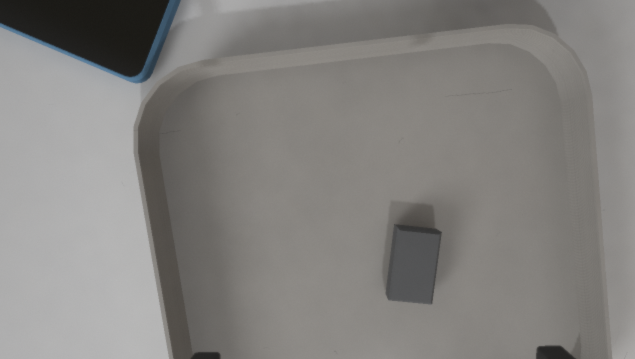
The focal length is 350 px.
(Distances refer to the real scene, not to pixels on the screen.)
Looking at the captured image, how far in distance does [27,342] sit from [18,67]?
0.162 metres

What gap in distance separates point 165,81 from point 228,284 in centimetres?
11.8

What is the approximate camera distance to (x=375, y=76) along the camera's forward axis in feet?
0.678

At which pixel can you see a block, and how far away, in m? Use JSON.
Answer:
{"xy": [413, 264], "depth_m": 0.196}

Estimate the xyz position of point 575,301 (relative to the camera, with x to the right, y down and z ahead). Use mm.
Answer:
(162, 77, 206)

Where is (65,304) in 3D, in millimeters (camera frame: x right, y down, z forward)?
(-150, 75, 222)

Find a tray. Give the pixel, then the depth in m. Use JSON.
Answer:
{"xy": [322, 203], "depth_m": 0.211}

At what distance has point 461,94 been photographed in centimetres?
20.5

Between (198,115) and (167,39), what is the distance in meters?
0.047

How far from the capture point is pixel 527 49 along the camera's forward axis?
201 mm

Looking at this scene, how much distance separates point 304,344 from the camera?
0.214 metres

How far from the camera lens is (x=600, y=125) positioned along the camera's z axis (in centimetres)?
20.5

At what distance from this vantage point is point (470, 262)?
0.683 feet

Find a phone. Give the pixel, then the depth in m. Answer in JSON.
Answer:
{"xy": [66, 0], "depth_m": 0.207}

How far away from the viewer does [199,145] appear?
212 millimetres

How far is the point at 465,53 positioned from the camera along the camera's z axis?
0.669 ft
